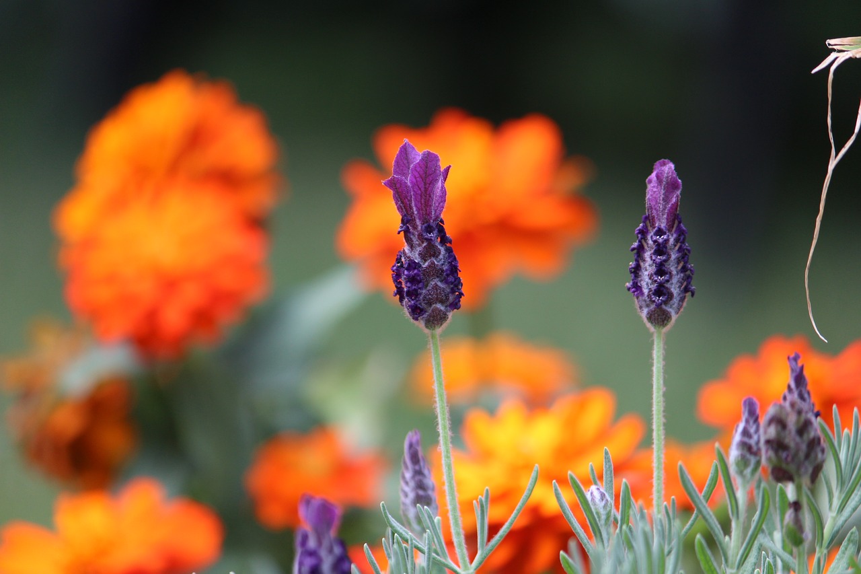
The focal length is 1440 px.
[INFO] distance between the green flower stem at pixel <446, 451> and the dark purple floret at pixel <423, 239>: 2 inches
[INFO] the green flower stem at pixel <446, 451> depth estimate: 13 inches
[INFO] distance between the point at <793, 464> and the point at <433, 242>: 4 inches
